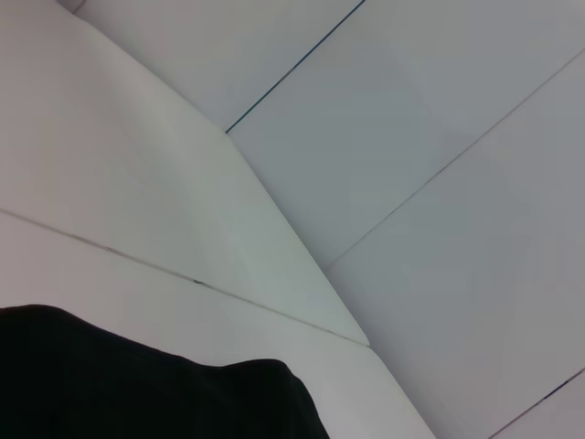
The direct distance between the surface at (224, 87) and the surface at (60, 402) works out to 33.6 inches.
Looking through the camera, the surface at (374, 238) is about 37.3 inches away.
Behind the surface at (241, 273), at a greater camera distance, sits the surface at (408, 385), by 9.4 inches.
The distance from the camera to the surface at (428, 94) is 37.7 inches.
